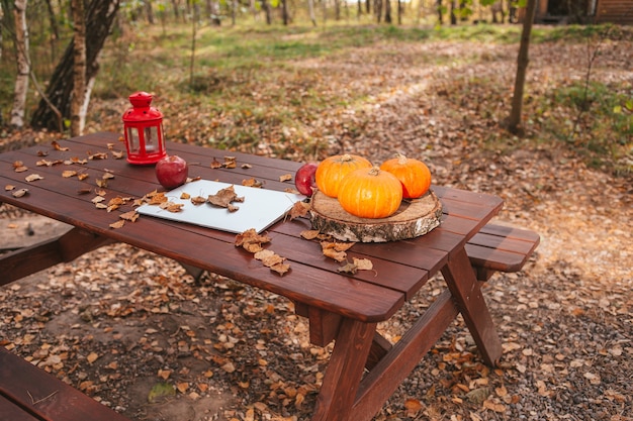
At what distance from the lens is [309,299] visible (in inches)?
66.7

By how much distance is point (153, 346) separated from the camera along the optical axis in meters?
3.32

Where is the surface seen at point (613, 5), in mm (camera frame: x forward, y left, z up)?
(15180, -8329, 5761)

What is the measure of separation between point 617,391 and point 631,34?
432 inches

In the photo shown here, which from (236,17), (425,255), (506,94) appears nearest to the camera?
(425,255)

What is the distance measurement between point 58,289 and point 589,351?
3.61m

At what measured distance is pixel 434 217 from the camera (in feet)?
6.94

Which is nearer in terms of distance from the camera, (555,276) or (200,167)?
(200,167)

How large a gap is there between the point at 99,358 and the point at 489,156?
184 inches

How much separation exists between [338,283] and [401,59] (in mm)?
9858

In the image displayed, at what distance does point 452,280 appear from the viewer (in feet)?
8.30

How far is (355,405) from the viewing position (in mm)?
2080

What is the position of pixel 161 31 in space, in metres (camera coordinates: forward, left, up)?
(18.44, 5.29, 6.10)

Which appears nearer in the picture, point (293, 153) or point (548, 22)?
point (293, 153)

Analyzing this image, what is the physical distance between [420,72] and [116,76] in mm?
5385

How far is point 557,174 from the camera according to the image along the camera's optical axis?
5801mm

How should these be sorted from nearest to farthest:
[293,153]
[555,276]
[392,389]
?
[392,389], [555,276], [293,153]

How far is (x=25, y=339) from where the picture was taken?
11.1ft

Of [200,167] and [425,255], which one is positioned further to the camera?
[200,167]

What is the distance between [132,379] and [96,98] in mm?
7047

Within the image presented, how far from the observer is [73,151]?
11.5ft

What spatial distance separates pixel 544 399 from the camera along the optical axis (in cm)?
284

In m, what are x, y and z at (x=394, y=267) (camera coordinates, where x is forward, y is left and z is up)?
(1.86, -0.27, -0.19)
